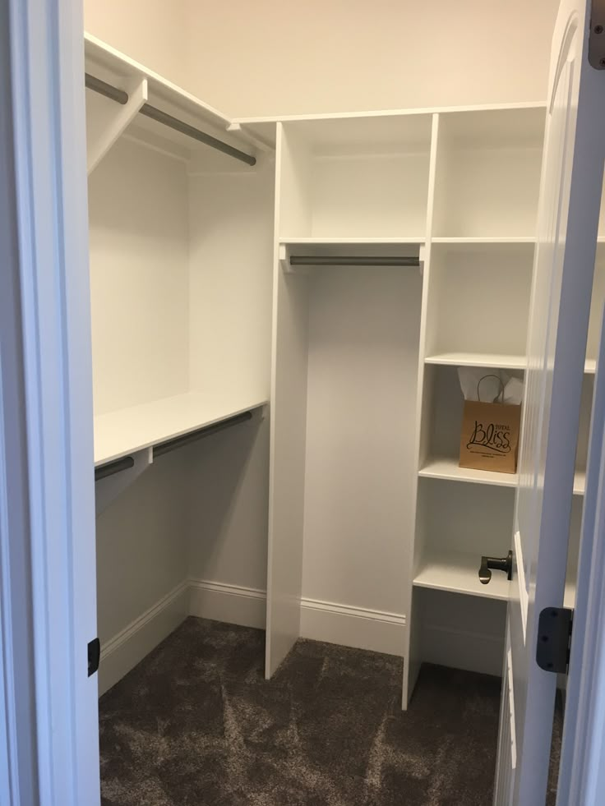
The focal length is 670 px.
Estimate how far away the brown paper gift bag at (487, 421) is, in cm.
244.5
